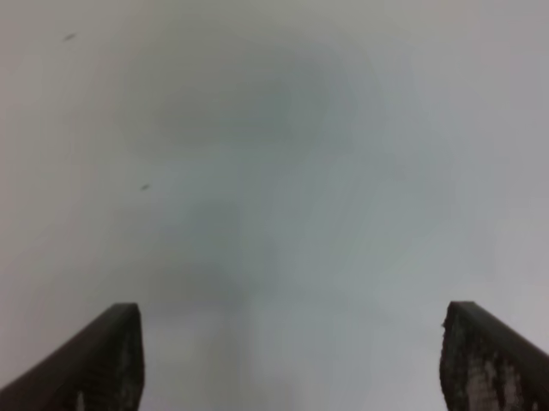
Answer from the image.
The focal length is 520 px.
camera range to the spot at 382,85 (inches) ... 13.4
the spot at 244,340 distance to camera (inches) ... 11.8
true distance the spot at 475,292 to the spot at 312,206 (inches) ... 4.1
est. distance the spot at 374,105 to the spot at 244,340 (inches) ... 6.6
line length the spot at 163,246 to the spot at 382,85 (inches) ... 6.8
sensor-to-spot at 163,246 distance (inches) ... 12.6
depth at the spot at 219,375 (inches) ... 11.7
